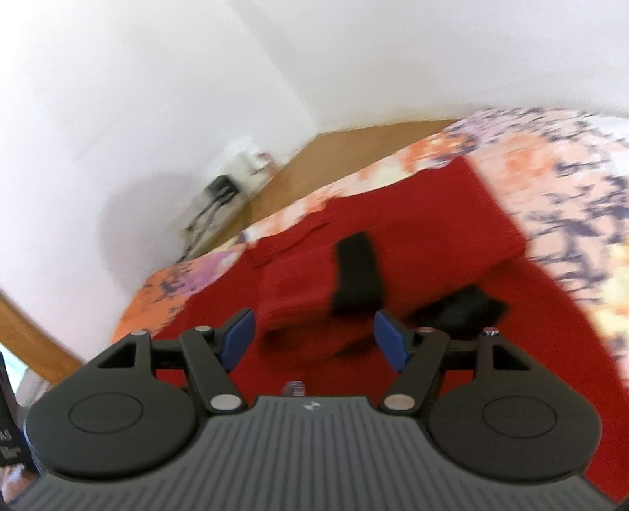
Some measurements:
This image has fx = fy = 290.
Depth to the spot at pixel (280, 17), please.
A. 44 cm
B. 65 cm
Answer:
A.
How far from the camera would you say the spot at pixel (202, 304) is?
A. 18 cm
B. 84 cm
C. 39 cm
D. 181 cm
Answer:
C.
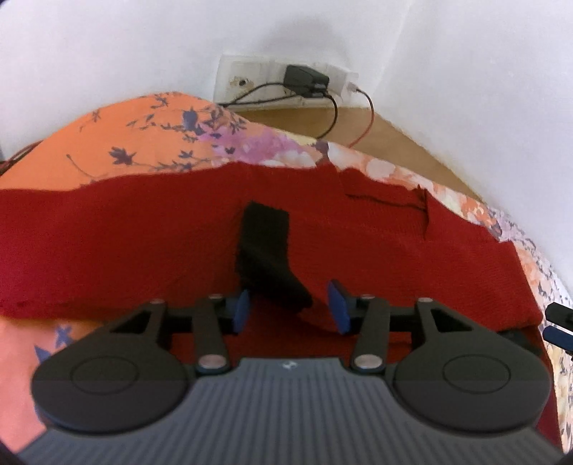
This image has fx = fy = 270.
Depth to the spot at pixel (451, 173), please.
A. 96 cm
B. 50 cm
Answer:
B.
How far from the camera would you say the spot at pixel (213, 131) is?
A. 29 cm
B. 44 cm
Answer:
A.
